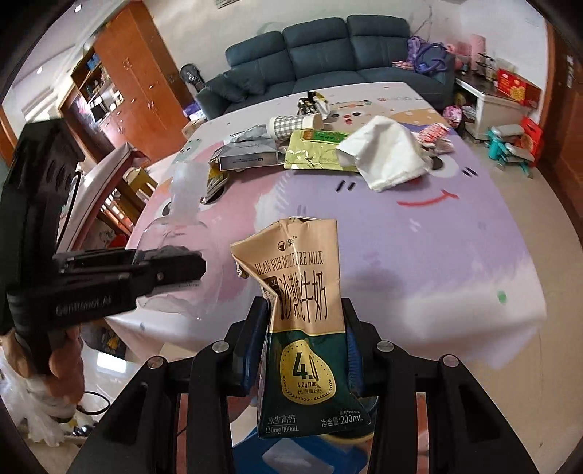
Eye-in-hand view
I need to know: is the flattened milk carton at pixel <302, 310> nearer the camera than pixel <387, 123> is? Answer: yes
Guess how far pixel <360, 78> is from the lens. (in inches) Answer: 61.3 in
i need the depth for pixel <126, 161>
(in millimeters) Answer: 1080 mm
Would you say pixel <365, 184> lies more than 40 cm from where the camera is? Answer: no
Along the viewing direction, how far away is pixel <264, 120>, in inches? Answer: 21.3 in
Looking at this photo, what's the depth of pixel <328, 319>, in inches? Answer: 3.9 in
